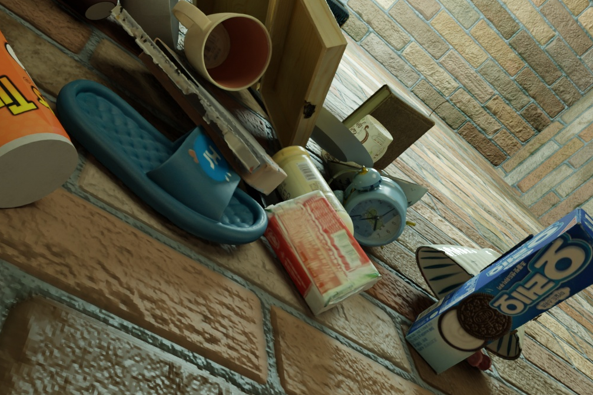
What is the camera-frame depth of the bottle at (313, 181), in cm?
62.1
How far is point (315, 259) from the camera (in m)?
0.517
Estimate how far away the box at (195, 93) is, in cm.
56.3
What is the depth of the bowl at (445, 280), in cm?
69.7
